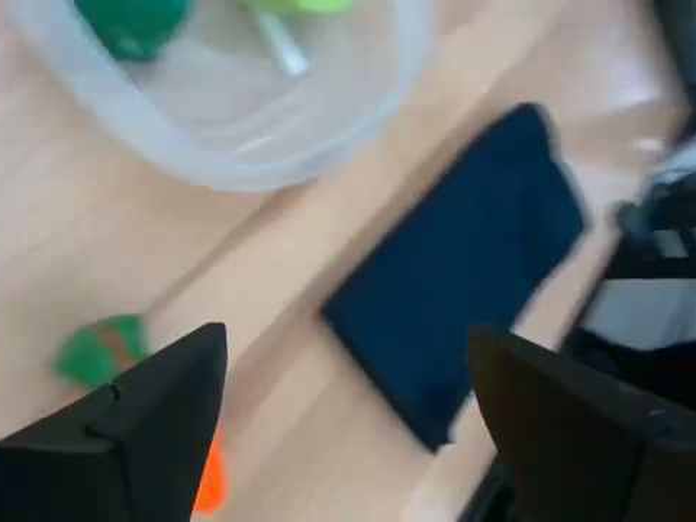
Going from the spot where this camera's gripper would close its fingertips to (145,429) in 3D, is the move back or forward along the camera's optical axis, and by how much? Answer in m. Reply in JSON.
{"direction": "back", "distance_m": 0.047}

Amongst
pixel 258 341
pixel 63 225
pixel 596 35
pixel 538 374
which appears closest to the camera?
pixel 538 374

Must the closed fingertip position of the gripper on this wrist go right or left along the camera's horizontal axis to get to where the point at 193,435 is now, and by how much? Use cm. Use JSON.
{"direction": "left", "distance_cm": 2.9}

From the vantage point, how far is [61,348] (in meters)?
0.179

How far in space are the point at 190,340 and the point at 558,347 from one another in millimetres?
348

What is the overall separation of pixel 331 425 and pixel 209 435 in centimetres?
17.2

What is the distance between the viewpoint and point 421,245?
27.9 centimetres

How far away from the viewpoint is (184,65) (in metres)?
0.213

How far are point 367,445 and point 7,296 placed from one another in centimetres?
19.5

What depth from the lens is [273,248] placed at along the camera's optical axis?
0.237 m

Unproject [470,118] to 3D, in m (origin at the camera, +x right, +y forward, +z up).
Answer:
(0.083, 0.330, 0.098)

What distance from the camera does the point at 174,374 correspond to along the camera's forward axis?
0.248 feet

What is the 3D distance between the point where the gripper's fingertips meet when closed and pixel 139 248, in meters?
0.131

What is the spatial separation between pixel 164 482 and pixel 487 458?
0.297 m

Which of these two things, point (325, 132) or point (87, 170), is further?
point (325, 132)

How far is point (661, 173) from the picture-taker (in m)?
0.489

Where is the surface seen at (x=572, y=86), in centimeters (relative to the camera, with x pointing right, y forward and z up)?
(18.6, 40.8, 14.6)

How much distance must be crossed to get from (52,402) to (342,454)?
14.8 cm

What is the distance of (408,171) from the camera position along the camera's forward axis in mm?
294

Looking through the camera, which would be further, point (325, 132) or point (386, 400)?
point (386, 400)

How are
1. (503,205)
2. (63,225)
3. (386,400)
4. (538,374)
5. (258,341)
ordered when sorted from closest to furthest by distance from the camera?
(538,374) < (63,225) < (258,341) < (386,400) < (503,205)

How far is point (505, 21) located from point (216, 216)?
0.906ft

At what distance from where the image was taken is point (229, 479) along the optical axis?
0.717 ft

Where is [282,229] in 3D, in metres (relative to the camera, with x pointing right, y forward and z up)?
(-0.034, 0.240, 0.016)

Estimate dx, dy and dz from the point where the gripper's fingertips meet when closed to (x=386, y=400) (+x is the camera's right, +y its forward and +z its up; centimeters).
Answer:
(2.1, 16.6, -6.2)

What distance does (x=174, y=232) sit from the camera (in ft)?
0.682

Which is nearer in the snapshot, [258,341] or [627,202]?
[258,341]
